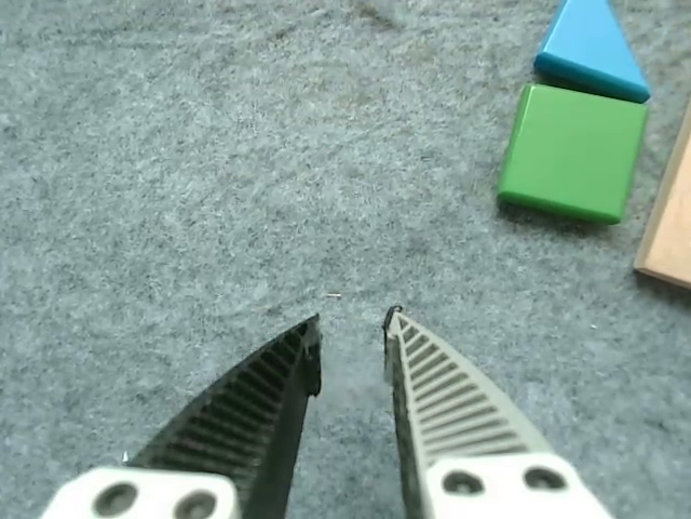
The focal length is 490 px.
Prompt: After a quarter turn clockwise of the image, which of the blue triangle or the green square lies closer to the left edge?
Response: the green square

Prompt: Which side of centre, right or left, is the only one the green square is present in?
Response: right

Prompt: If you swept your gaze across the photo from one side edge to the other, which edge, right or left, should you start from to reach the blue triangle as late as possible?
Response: left

